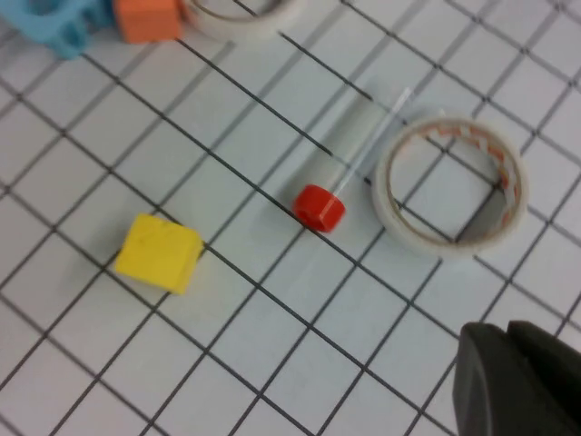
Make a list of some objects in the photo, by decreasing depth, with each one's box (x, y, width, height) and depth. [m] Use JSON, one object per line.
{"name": "white tape roll", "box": [184, 0, 123, 43], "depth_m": 0.372}
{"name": "white tape roll", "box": [372, 117, 156, 141], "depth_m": 0.350}
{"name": "blue plastic toy", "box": [0, 0, 113, 59], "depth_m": 0.338}
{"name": "white tube with red cap", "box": [293, 89, 119, 144], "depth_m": 0.325}
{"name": "yellow cube", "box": [115, 213, 88, 81], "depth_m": 0.306}

